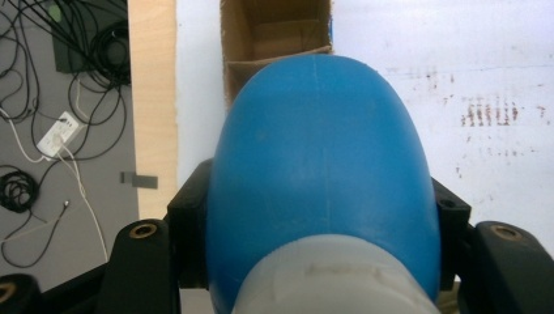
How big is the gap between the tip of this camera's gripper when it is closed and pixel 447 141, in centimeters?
36.5

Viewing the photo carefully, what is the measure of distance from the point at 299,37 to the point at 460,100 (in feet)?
0.789

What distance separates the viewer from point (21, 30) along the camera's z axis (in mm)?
1160

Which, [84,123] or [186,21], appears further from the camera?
[84,123]

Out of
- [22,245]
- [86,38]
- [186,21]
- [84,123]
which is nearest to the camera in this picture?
[186,21]

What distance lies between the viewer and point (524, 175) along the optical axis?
0.387m

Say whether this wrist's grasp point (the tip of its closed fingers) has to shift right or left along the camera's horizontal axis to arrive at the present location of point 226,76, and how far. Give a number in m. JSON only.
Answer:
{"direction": "left", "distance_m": 0.056}

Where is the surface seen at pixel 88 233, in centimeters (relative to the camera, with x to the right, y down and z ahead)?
(-80.2, 32.2, 119.3)

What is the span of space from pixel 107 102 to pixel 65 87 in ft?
0.649

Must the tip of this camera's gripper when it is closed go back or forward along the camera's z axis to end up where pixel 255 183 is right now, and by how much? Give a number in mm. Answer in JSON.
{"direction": "back", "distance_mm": 45}

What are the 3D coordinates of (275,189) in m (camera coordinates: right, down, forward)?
(-0.001, 0.007, 0.067)

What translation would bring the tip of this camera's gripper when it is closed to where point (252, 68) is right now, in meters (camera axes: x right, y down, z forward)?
(-0.032, -0.090, 0.151)

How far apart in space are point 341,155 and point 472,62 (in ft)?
1.397

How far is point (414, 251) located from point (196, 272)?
5.7 centimetres

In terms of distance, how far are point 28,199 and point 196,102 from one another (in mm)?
1256

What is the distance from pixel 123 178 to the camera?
50.1 centimetres

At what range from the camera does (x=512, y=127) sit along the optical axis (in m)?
0.385

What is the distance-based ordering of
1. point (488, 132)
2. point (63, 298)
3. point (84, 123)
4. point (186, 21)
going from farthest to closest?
1. point (84, 123)
2. point (186, 21)
3. point (488, 132)
4. point (63, 298)

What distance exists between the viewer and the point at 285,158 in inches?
2.73

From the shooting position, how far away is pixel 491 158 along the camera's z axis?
1.280 feet

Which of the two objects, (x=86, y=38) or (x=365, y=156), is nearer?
(x=365, y=156)

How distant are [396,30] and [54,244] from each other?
1.506 metres

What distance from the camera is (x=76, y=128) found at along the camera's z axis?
3.806 feet

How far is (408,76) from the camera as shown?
39.7cm

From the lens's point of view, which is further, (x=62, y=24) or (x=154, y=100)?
(x=62, y=24)

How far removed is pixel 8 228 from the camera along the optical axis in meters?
1.237

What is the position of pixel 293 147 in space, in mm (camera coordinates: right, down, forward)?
(4, -3, 71)
